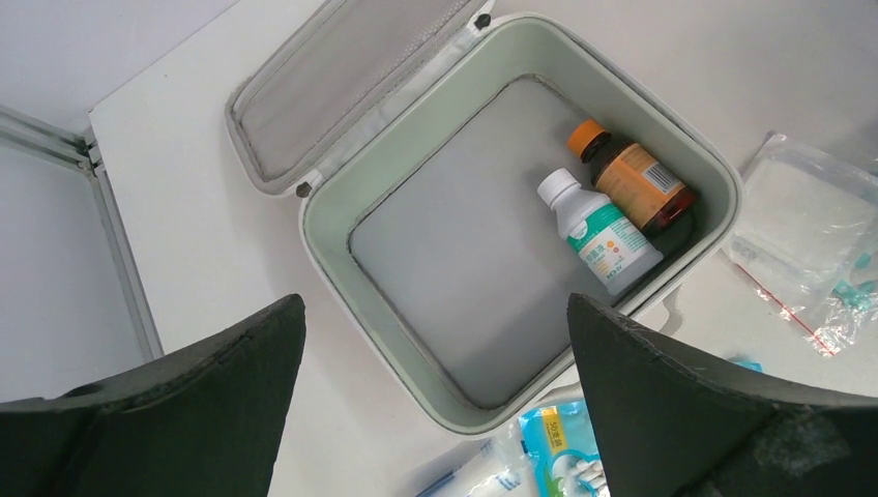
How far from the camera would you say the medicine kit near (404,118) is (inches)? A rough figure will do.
13
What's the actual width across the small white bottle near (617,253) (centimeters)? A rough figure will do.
4
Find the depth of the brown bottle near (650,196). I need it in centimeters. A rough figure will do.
31
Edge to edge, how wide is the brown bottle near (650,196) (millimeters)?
39
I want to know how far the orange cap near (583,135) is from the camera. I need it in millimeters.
342
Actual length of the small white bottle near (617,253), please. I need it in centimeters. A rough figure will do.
10
